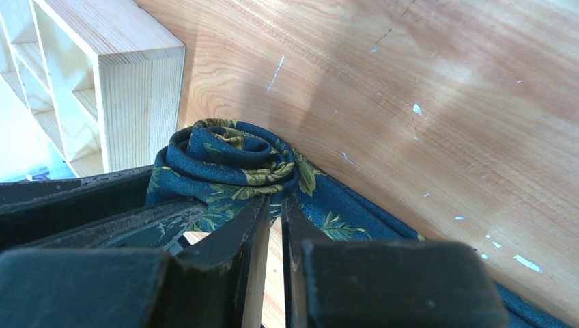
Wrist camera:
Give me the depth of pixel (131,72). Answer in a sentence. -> The camera sees pixel (131,72) at a depth of 168 millimetres.
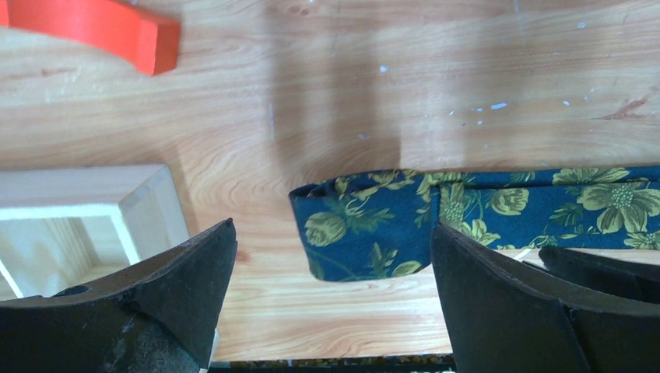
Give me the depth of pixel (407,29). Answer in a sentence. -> The camera sees pixel (407,29) at a depth of 176 millimetres.
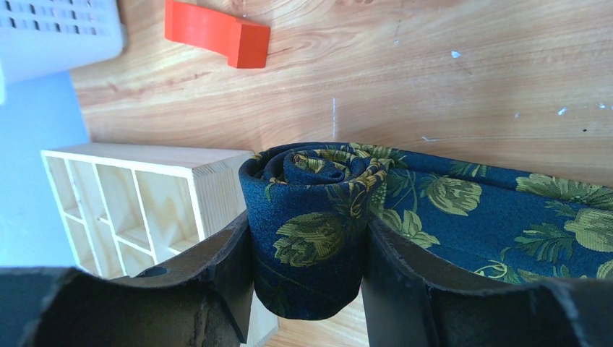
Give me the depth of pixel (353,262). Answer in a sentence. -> The camera sees pixel (353,262) at a depth of 110 millimetres.
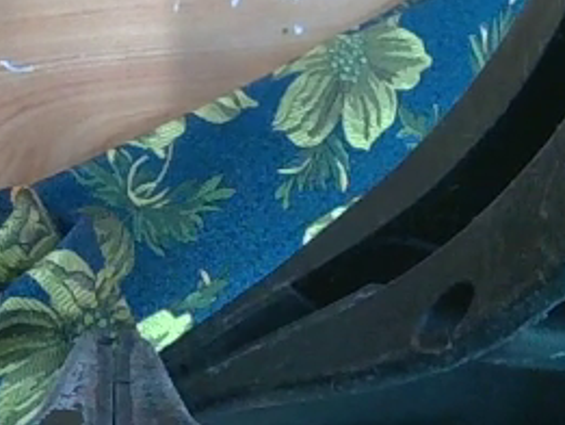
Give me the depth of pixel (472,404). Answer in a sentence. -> The camera sees pixel (472,404) at a depth of 120 millimetres.
